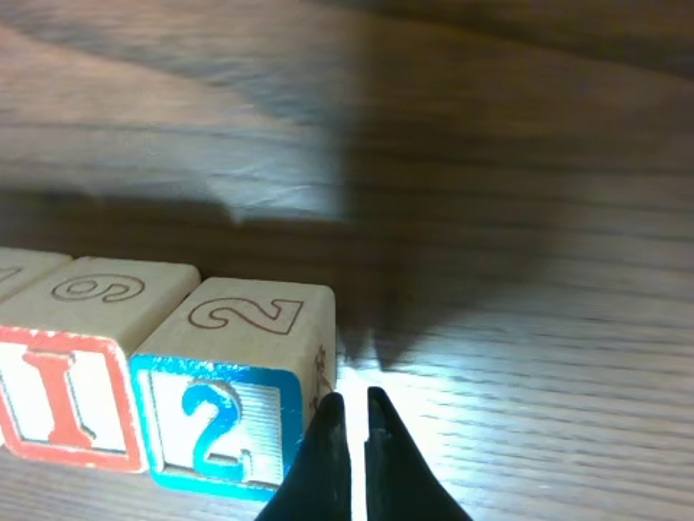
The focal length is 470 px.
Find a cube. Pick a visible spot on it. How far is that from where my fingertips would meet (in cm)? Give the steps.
Where the fingertips would meet: at (340, 430), depth ≈ 9.5 cm
Cube: at (54, 339), depth ≈ 8.2 cm
Forward = object depth − fingertip depth = 8.2 − 9.5 = -1.3 cm
Right of the fingertips ≈ -5.0 cm
Down from the fingertips ≈ -2.1 cm
Straight-line distance = √(forward² + right² + down²) = √((-1.3)² + (-5.0)² + (-2.1)²) = 5.6 cm
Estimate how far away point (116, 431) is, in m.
0.087
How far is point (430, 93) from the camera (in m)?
0.082
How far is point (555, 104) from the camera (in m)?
0.080
